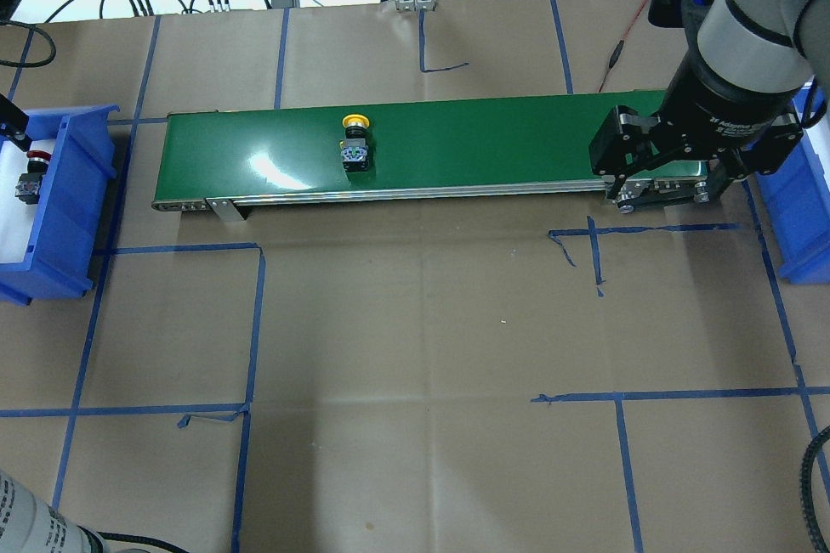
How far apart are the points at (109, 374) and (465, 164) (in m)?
0.582
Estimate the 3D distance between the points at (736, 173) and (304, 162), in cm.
57.3
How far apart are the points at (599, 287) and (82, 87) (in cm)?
93.3
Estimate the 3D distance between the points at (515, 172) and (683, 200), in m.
0.246
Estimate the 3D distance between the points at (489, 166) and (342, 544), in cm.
53.4
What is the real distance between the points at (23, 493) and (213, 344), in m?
0.427
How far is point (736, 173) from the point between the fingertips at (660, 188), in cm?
6.5
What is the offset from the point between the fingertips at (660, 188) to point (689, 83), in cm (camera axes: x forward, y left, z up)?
-14.0, 3.9, 5.7
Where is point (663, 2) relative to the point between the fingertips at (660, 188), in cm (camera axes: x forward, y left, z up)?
-10.2, 4.0, 12.8
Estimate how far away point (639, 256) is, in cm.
85.9
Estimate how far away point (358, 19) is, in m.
1.075
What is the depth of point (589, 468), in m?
0.744
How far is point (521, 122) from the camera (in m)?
0.877
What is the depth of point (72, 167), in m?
0.844
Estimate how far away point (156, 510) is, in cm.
74.7
